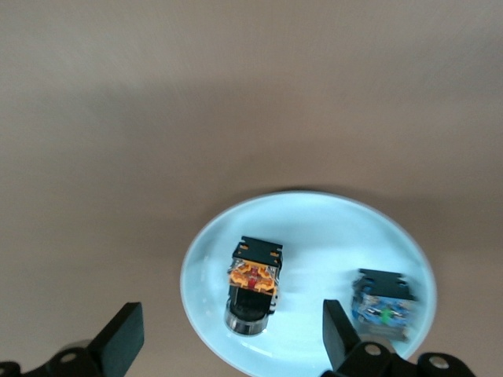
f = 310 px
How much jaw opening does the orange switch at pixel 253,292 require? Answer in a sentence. The orange switch at pixel 253,292 measures 3.5 cm across.
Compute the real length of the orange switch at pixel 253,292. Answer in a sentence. Physically, the orange switch at pixel 253,292 is about 7.1 cm in length.
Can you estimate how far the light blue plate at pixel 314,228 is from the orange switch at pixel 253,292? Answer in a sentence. The distance from the orange switch at pixel 253,292 to the light blue plate at pixel 314,228 is 6.4 cm.
